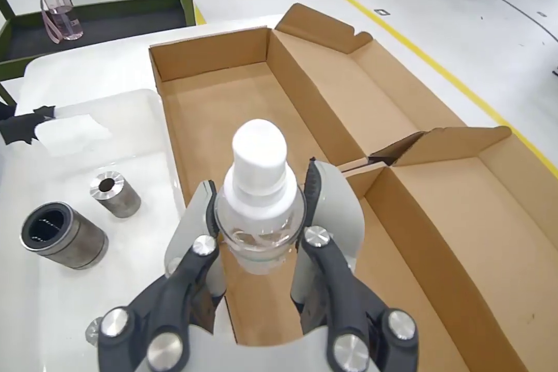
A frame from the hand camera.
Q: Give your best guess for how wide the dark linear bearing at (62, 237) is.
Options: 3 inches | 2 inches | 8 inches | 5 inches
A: 2 inches
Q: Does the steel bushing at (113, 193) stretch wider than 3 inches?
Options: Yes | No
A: No
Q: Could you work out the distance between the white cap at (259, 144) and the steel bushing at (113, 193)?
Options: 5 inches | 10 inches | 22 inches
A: 10 inches
